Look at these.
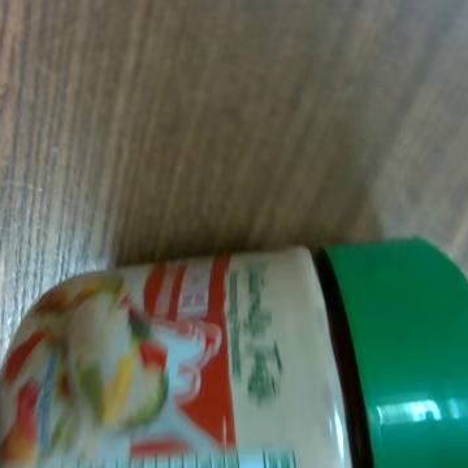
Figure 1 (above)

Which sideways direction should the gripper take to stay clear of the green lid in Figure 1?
left
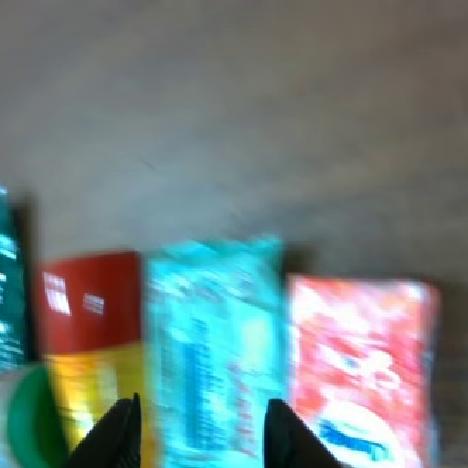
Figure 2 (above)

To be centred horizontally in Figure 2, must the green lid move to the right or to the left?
right
